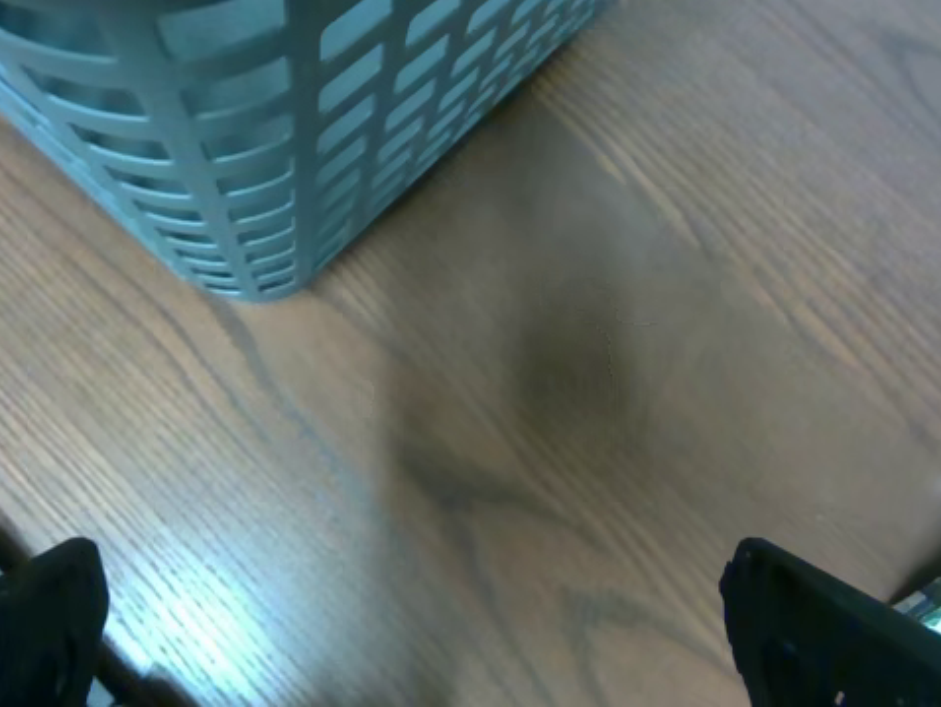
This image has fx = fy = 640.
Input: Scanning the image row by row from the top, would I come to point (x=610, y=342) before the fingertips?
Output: Yep.
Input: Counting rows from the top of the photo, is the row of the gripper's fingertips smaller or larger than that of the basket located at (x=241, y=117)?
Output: Larger.
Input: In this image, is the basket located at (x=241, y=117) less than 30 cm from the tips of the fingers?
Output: Yep.
